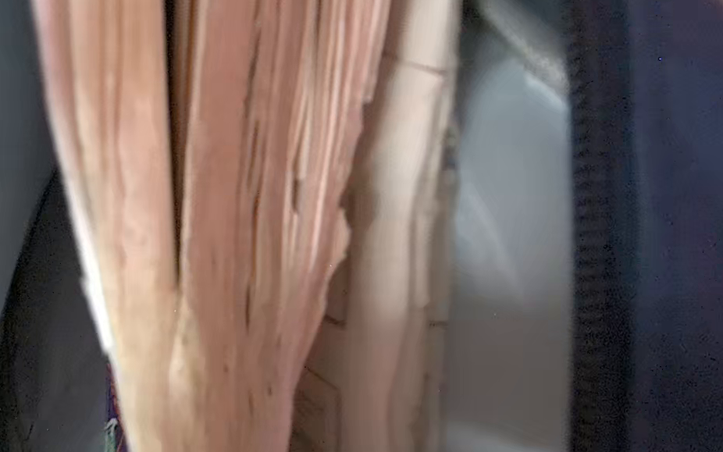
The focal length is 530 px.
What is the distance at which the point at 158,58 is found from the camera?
0.205 feet

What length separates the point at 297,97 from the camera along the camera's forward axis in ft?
0.247

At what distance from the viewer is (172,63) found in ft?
0.214

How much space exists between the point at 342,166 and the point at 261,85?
0.057 ft

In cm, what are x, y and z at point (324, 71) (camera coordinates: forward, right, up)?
(7.6, -0.6, 2.0)

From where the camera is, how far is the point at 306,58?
7.5 cm

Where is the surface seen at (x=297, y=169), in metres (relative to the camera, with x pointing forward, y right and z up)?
(0.076, -0.010, 0.008)

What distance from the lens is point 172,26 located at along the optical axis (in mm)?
65

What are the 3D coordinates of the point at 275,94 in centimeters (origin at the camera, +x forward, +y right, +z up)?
(7.2, -1.2, 1.7)

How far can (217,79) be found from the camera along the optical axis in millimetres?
67

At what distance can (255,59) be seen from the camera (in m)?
0.070

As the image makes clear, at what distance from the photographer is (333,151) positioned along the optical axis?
0.080 meters

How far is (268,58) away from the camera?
71mm
